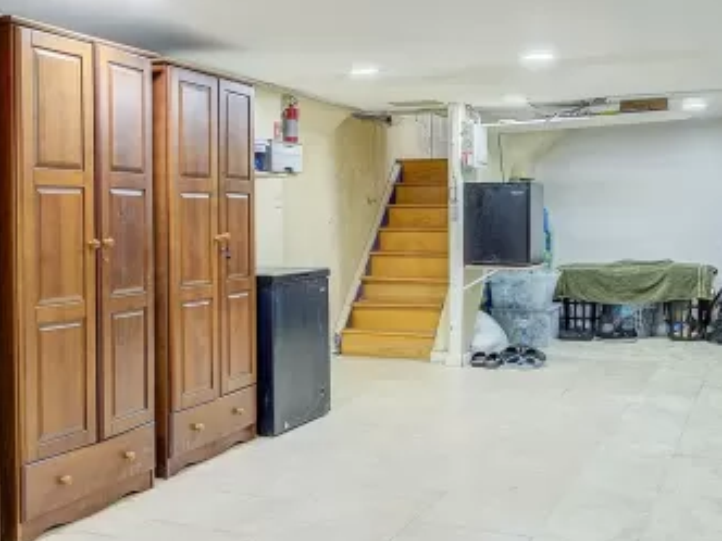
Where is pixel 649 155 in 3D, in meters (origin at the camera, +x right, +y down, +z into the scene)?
(3.11, -1.26, 10.12)

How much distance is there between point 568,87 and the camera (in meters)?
7.17

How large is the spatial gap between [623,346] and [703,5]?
5.16 metres

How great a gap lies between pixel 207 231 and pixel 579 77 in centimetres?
324

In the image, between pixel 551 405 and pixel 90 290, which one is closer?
pixel 90 290

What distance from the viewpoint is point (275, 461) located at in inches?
186

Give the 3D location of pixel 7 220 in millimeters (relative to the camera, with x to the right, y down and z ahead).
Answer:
(-1350, -190, 3333)

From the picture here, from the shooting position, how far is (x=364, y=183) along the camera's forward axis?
8852 mm

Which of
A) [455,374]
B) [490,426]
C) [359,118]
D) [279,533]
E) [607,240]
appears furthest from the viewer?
[607,240]

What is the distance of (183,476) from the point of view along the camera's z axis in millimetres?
4405

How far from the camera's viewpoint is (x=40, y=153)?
344 cm

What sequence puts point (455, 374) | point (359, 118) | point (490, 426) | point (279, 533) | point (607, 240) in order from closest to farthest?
point (279, 533), point (490, 426), point (455, 374), point (359, 118), point (607, 240)

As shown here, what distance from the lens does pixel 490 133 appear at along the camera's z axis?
10001 mm

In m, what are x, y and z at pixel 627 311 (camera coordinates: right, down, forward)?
(2.74, 0.42, 9.68)

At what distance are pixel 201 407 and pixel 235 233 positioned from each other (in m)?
0.99

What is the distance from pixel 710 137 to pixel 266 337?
6568mm

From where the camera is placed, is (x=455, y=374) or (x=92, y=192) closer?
(x=92, y=192)

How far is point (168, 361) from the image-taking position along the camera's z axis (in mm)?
4350

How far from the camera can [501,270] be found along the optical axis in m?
7.85

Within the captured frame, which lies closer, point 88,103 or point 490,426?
point 88,103

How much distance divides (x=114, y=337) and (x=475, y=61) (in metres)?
3.10

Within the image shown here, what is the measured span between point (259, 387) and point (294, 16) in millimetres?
2153

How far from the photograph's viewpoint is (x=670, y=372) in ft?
24.7
